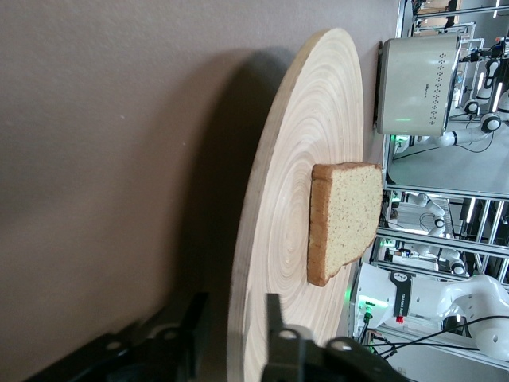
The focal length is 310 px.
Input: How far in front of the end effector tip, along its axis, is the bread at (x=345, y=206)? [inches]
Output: 5.5 in or so.
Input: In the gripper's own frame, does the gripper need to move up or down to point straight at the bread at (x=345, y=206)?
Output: The gripper should go up.
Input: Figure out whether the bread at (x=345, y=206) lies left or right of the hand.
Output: Should be right.
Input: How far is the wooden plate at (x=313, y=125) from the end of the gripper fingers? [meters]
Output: 0.151 m, roughly.
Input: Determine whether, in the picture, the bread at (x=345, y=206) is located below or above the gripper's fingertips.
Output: The bread at (x=345, y=206) appears above the gripper's fingertips in the picture.
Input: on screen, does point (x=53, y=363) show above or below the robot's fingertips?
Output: Point (x=53, y=363) appears below the robot's fingertips in the camera image.
